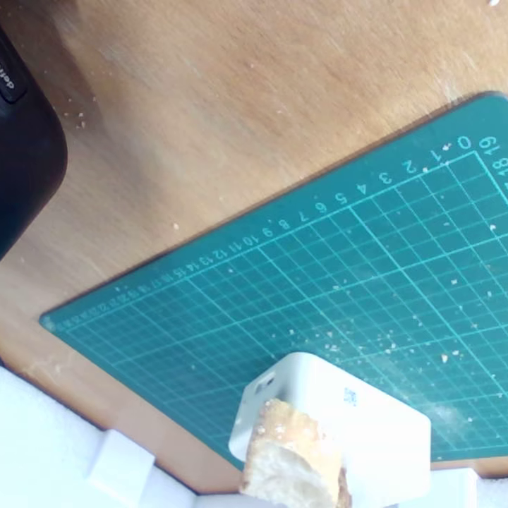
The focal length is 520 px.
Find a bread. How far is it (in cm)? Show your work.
Pixel: (292, 466)
Opposite edges: (249, 443), (343, 472)
Size in pixels = √((343 - 249)² + (472 - 443)²) = 98 px
Real size ≈ 7.9 cm
Depth = focal length · real size / size in pixels = 520 · 7.9 / 98 = 41.9 cm
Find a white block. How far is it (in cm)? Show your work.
Pixel: (120, 471)
Opposite edges: (96, 459), (147, 479)
Size in pixels = √((147 - 96)² + (479 - 459)²) = 55 px
Real size ≈ 7.5 cm
Depth = focal length · real size / size in pixels = 520 · 7.5 / 55 = 70.9 cm
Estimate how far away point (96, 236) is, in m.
0.410
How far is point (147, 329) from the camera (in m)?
0.482
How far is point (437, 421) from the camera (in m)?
0.459
